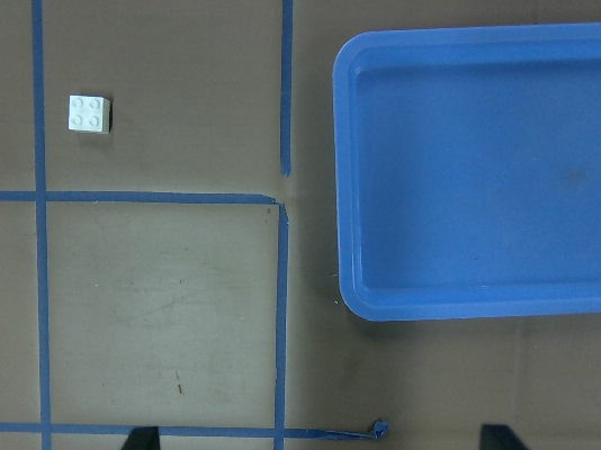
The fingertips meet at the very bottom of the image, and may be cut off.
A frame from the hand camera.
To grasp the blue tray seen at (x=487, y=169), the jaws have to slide right.
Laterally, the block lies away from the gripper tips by 20 centimetres to the left.
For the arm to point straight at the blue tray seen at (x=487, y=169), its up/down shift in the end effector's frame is 9 centimetres up.
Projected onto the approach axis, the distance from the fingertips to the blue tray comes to 36 centimetres.
